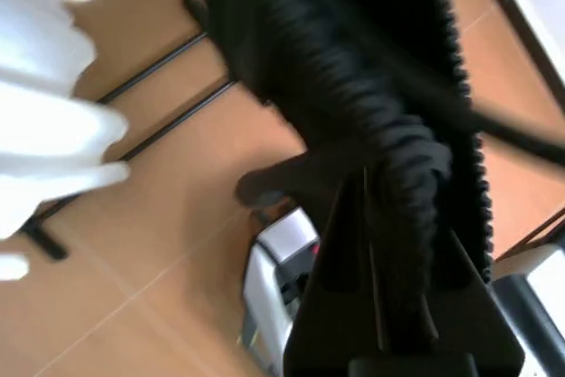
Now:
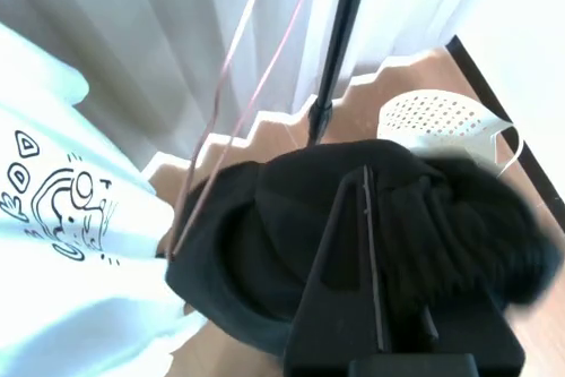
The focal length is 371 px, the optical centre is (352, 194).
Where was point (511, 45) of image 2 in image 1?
out of view
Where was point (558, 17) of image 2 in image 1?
out of view
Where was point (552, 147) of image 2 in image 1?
out of view
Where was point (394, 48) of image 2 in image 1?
out of view
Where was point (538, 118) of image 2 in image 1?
out of view
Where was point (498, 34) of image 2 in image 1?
out of view
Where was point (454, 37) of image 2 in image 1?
out of view
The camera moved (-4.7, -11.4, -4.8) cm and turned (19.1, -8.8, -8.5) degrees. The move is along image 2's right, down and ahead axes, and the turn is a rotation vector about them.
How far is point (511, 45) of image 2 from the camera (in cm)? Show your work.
Match in image 1: out of view, so can't triangulate
Depth ~ 140.6 cm
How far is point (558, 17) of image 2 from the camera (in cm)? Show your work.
Match in image 1: out of view, so can't triangulate
Depth ~ 120.5 cm
